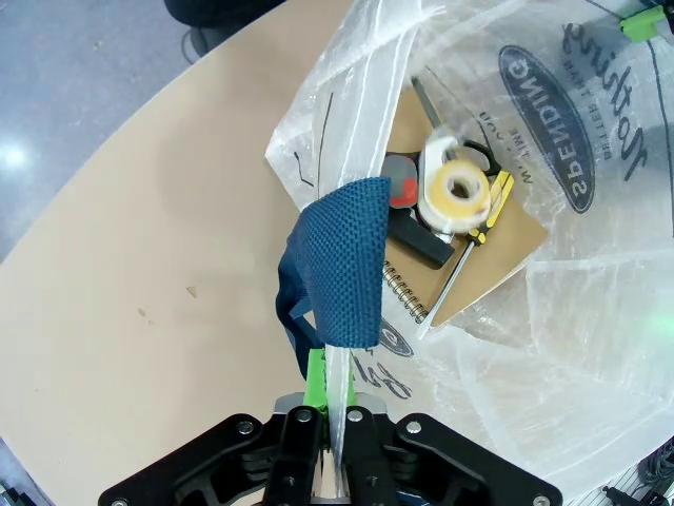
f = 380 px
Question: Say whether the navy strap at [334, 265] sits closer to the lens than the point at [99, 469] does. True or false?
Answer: True.

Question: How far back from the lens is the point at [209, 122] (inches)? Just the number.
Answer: 13.6

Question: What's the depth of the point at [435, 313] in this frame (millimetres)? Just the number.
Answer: 296

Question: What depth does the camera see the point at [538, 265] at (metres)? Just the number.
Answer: 0.306

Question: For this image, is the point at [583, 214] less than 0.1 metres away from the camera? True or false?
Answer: False.

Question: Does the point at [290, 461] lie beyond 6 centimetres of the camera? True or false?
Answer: True.

